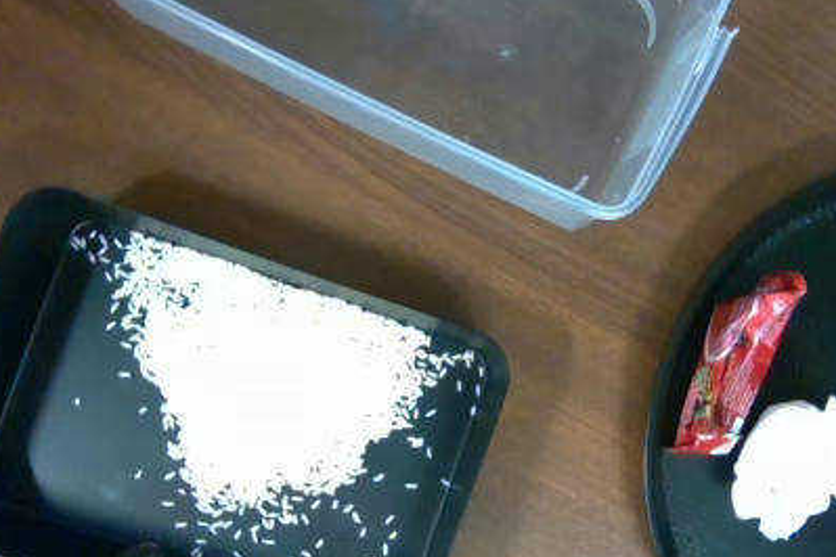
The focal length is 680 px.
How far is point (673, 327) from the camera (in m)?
0.396
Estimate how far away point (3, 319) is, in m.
0.353
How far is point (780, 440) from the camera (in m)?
0.381
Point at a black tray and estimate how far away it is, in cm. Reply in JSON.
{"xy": [24, 491], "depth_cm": 37.2}
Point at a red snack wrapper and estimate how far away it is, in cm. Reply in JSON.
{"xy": [749, 319], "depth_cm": 36.9}
